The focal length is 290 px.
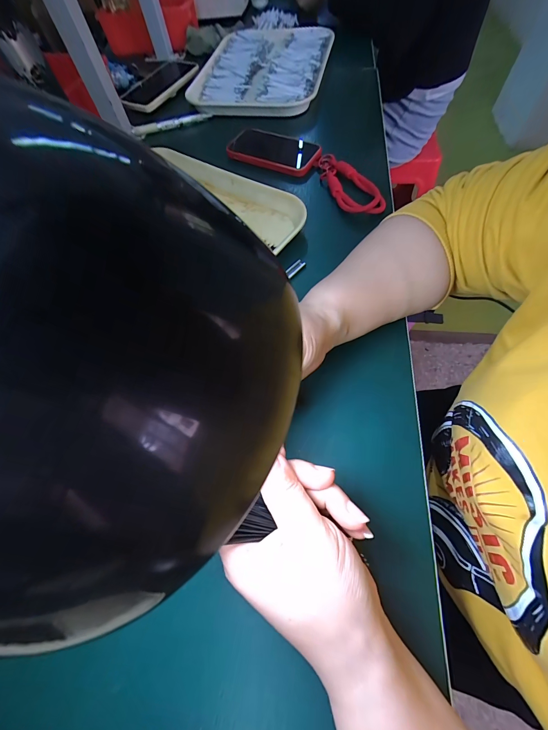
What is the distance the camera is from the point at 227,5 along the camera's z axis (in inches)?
27.75

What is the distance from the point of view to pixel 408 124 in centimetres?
82.6

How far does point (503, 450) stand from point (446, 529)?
0.142 metres

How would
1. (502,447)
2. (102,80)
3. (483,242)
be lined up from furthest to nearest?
(102,80)
(483,242)
(502,447)

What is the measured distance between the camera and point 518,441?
0.169m

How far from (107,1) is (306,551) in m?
1.047

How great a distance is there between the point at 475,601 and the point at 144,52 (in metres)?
1.099

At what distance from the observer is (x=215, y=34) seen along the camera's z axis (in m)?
0.634

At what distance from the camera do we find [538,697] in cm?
17.5

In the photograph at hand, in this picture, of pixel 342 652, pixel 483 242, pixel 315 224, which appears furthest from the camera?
pixel 315 224

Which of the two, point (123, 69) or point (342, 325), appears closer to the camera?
point (342, 325)

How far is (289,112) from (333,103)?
255 mm

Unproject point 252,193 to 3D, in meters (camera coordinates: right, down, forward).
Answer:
(-0.029, -0.228, 0.383)

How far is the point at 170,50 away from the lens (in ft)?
2.130

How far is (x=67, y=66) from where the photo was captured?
0.422m

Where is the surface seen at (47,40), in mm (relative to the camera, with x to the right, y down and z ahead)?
(-312, -448, 399)

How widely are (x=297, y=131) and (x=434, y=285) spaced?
0.454 m

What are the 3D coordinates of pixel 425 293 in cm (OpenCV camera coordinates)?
(13.3, -6.3, 25.4)

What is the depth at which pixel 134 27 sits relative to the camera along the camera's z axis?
630 mm

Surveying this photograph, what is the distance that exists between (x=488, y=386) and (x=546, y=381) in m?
0.042

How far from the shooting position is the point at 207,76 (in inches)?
21.46

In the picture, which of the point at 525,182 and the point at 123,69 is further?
the point at 123,69

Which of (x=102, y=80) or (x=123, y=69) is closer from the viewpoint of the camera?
(x=102, y=80)
